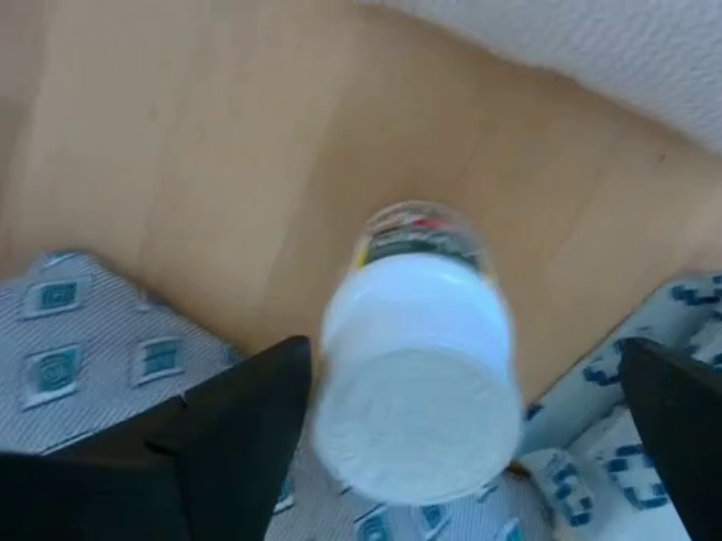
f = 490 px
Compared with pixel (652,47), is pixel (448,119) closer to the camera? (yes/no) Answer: no
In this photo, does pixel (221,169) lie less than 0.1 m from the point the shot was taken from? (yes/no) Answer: no
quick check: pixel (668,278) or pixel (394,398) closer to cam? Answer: pixel (394,398)
